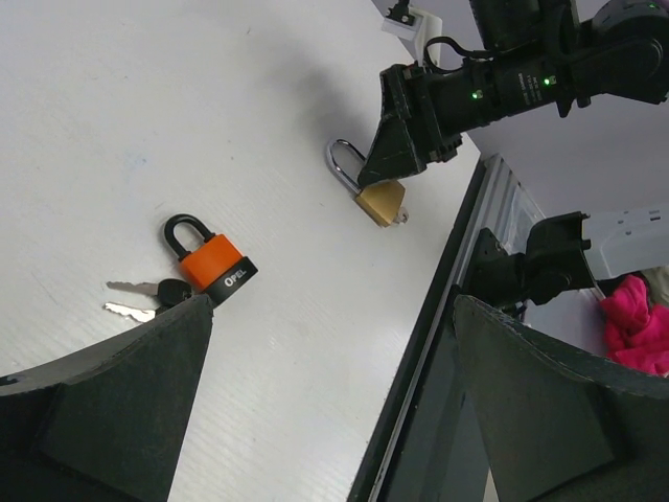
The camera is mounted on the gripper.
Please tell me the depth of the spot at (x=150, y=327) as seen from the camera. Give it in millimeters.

109 millimetres

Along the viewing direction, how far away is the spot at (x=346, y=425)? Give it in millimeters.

358 millimetres

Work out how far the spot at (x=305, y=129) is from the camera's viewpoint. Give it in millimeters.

438 millimetres

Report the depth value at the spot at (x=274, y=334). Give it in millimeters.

339 millimetres

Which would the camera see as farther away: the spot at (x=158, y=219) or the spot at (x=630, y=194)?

the spot at (x=630, y=194)

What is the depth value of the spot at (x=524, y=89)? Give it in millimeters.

345 millimetres

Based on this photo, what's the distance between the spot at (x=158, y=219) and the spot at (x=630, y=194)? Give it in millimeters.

766 millimetres

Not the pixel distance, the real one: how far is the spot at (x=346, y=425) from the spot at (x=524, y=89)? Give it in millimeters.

326 millimetres

